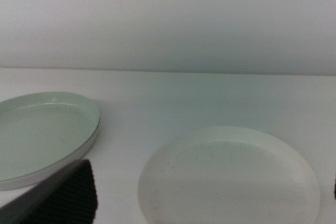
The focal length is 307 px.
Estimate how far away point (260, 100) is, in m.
0.502
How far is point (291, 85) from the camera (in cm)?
54.8
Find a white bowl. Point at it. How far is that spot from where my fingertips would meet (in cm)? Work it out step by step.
Where the fingertips would meet: at (222, 182), depth ≈ 11.9 cm
White bowl: at (229, 176), depth ≈ 35.0 cm
Forward = object depth − fingertip depth = 35.0 − 11.9 = 23.1 cm
Right of the fingertips ≈ 2.1 cm
Down from the fingertips ≈ 5.5 cm
Total distance = √(forward² + right² + down²) = √(23.1² + 2.1² + 5.5²) = 23.8 cm
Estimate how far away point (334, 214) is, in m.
0.314
